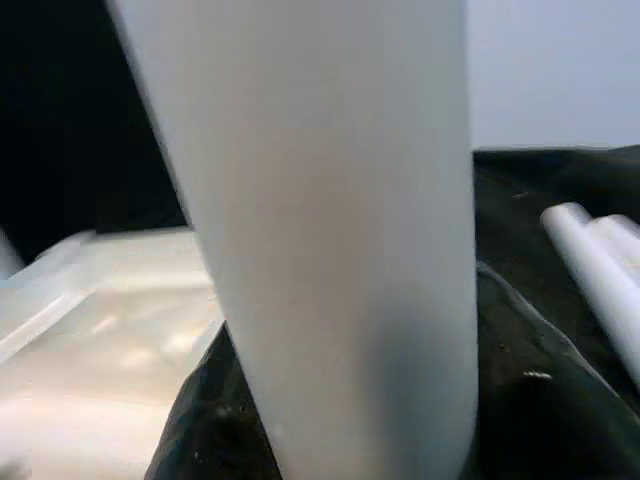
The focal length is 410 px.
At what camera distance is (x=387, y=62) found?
0.046m

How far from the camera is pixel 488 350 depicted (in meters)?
0.058

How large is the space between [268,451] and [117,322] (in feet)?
1.070

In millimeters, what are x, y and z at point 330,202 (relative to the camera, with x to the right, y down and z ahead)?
(1, -4, 50)

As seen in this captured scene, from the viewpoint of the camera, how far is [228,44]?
43 mm

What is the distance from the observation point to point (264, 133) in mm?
46

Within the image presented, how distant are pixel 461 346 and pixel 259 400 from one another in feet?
0.096

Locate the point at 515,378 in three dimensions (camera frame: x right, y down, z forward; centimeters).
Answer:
(2.7, 2.0, 5.5)

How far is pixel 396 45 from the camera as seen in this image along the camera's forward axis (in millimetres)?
45

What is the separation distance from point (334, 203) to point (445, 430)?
35 mm

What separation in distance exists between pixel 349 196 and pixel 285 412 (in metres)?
0.031

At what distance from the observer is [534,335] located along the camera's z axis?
59mm

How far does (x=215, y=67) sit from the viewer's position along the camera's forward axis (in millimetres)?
44

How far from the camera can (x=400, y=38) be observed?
0.045m

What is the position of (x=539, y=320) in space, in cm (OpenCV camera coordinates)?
(3.4, 1.3, 6.2)

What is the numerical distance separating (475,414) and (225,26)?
60mm

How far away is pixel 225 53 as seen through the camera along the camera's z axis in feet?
0.142
